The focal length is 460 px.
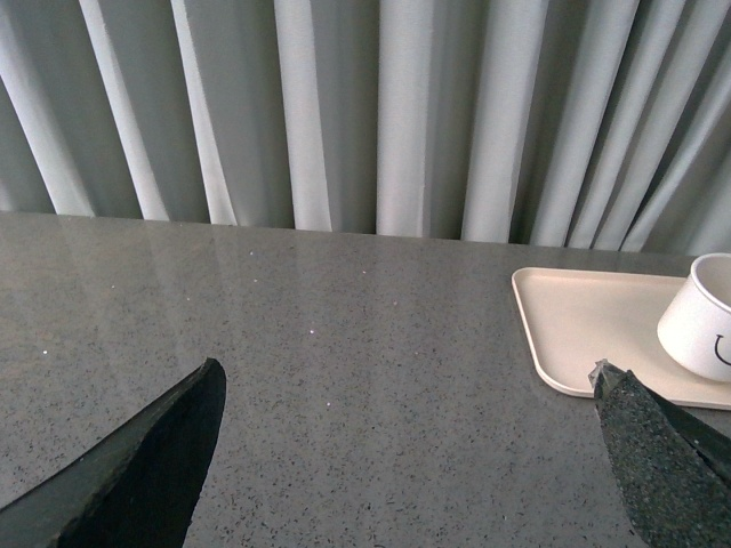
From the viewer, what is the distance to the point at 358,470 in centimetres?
34.6

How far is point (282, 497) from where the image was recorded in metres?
0.325

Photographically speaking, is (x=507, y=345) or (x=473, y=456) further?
(x=507, y=345)

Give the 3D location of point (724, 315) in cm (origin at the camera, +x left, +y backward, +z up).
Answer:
(-29.5, -37.0, -2.8)

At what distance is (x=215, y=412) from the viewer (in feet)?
0.311

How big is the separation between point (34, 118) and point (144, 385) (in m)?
0.484

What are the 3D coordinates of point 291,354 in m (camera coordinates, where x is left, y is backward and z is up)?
(0.074, -0.461, -0.074)

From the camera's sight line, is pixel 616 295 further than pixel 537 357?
Yes

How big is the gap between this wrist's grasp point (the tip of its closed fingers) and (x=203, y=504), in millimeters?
285

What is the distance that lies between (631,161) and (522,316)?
27.1 centimetres

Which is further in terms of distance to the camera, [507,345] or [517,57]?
[517,57]

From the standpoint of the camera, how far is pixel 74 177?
2.325ft

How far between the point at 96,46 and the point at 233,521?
1.927 feet

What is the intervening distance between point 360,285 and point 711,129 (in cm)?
47.6

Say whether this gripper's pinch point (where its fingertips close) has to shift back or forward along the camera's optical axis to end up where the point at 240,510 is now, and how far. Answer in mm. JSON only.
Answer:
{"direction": "forward", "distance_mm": 215}

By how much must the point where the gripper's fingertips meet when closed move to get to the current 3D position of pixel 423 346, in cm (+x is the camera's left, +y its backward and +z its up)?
(-5.2, -37.2, -4.7)

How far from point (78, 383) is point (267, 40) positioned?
0.462 meters

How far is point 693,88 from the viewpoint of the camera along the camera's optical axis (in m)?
0.545

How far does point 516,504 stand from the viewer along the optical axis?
324mm

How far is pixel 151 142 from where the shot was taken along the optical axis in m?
0.655

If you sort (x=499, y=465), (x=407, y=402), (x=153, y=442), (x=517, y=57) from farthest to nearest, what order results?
(x=517, y=57), (x=407, y=402), (x=499, y=465), (x=153, y=442)

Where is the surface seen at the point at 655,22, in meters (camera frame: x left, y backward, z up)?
(-0.312, -0.486, 0.279)

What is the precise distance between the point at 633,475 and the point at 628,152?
609 mm

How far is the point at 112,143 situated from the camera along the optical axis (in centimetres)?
69.8

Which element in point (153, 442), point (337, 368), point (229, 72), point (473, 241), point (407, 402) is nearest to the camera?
point (153, 442)

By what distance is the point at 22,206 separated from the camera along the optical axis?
769 mm

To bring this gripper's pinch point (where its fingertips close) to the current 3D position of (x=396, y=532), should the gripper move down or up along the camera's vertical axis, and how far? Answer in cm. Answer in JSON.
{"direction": "down", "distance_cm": 14.8}
